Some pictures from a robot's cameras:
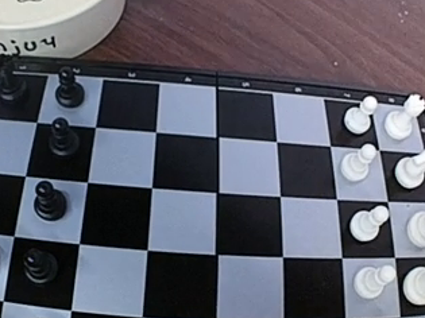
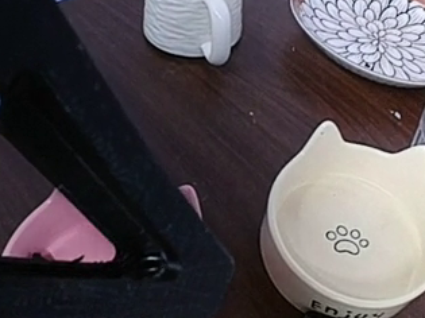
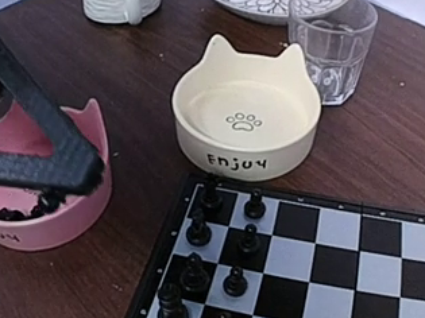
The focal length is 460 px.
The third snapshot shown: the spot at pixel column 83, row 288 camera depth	12.2 inches
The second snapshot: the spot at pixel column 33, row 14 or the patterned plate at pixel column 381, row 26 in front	the spot at pixel column 33, row 14
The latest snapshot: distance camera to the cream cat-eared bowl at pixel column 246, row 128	15.9 inches
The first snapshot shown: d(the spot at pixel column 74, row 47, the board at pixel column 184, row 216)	4.9 inches
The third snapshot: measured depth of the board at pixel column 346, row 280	11.7 inches
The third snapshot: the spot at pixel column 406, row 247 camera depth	12.3 inches
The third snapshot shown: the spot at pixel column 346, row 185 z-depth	14.6 inches
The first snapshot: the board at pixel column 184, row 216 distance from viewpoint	8.6 inches
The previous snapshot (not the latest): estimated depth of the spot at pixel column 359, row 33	18.8 inches
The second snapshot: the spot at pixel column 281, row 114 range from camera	15.8 inches
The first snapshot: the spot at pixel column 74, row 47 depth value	10.3 inches
